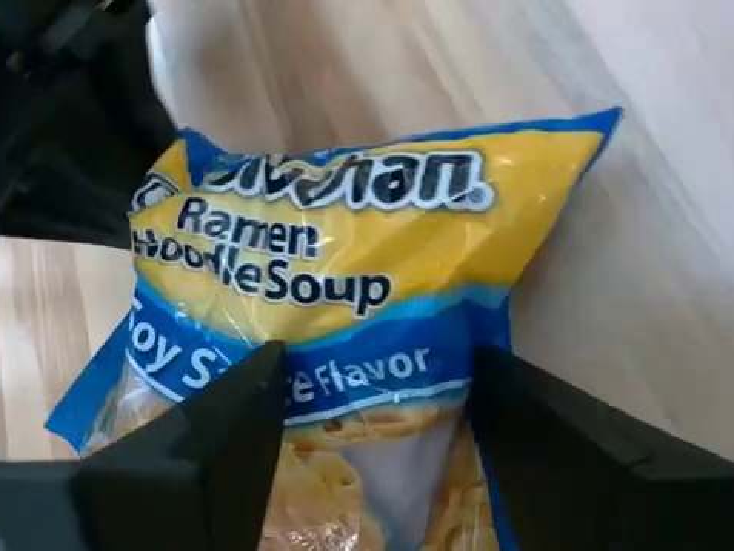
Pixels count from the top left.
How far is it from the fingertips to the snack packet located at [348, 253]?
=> Approx. 2.7 centimeters.
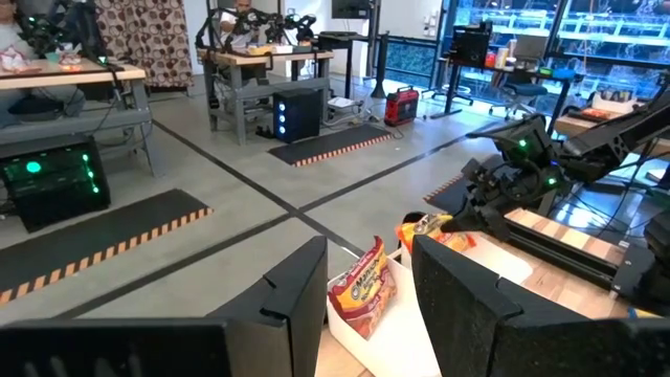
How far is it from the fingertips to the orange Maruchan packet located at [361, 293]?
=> Approx. 40.4 centimeters.
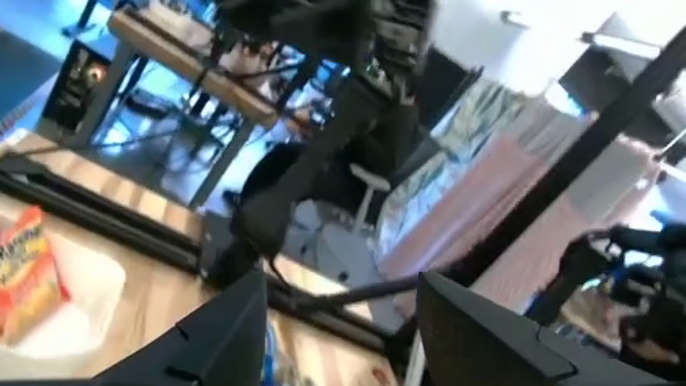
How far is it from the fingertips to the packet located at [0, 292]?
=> Approx. 39.6 centimeters.
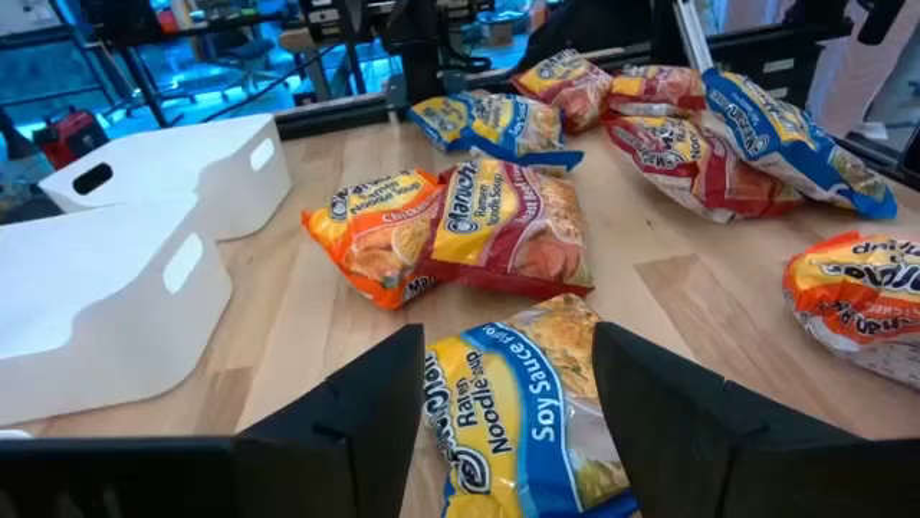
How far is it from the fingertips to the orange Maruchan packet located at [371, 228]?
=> Approx. 26.3 centimeters.
